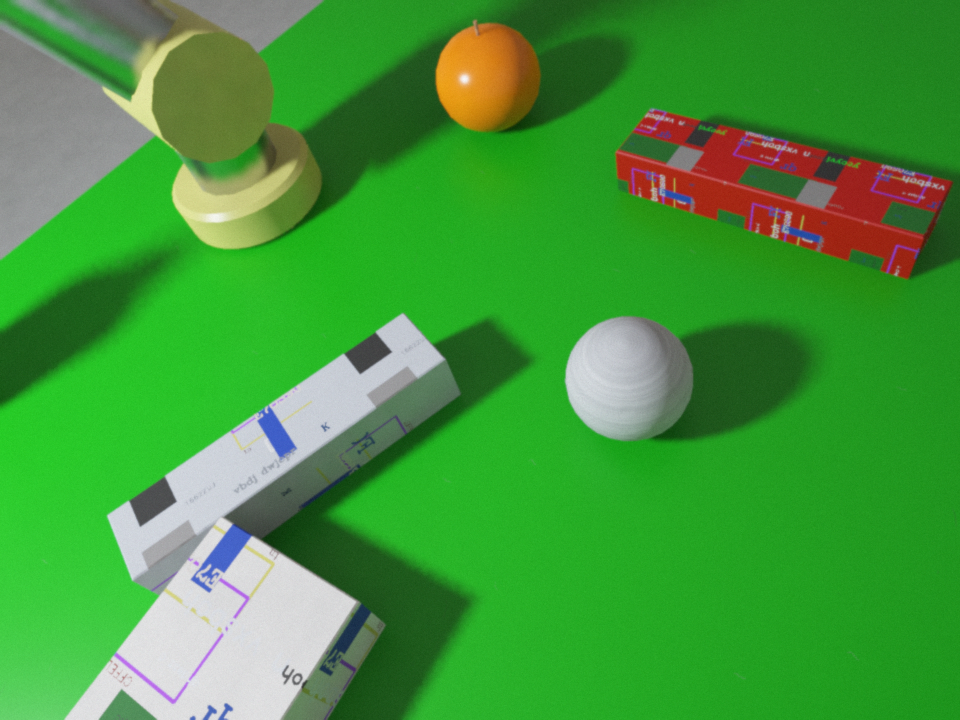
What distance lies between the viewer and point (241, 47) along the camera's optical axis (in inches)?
17.63

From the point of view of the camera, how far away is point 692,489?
1.188ft

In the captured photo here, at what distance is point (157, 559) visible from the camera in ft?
1.181

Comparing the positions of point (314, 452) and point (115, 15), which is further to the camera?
point (115, 15)

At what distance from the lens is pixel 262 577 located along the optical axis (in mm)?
340

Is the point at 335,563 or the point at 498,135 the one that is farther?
the point at 498,135

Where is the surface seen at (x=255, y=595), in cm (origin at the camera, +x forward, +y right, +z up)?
(33.6, -10.3, -10.8)

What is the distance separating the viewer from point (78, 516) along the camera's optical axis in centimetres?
43.1

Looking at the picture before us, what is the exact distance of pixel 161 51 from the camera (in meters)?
0.424

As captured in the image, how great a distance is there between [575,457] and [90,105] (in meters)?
2.377

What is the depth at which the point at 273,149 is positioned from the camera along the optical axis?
530mm

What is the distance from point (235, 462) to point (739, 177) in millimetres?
325

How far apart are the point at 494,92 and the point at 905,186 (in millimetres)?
260

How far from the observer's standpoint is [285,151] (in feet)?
1.751

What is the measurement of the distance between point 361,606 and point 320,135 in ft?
1.326

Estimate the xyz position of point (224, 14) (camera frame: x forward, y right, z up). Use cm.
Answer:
(239.1, -83.3, 112.7)
